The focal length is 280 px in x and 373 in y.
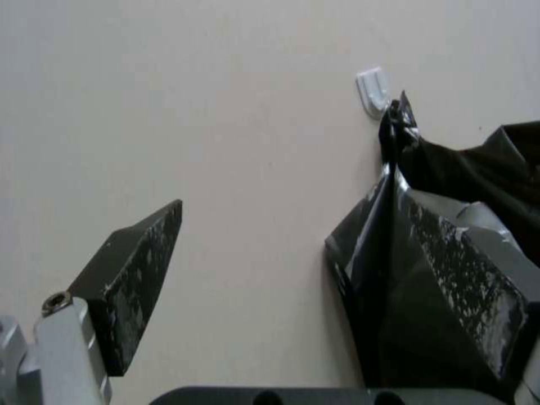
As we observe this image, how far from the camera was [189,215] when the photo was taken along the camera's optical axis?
33.0 centimetres

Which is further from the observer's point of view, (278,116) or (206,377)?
(278,116)

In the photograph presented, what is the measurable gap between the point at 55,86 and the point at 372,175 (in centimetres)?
40.5

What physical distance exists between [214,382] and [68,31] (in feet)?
1.185

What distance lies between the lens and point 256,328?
325 mm

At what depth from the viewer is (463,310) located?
0.296ft

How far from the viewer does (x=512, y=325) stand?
0.073 m

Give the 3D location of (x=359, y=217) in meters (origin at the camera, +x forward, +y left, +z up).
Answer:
(0.340, -0.111, -0.013)

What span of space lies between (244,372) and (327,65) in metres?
0.318

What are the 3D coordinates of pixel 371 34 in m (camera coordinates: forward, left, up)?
(0.403, -0.149, 0.188)

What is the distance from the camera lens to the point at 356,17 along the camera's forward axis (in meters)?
0.401

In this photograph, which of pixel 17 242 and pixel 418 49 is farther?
pixel 418 49

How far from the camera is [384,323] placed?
29.1cm

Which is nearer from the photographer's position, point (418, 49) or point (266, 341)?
point (266, 341)

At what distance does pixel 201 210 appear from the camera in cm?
33.3

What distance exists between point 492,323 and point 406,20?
17.18 inches

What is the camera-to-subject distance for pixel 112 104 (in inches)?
13.04

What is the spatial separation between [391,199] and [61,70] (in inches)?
16.35

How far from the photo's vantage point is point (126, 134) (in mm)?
330

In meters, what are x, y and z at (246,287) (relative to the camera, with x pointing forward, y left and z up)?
(0.330, 0.028, -0.075)

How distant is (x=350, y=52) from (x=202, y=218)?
0.890 feet
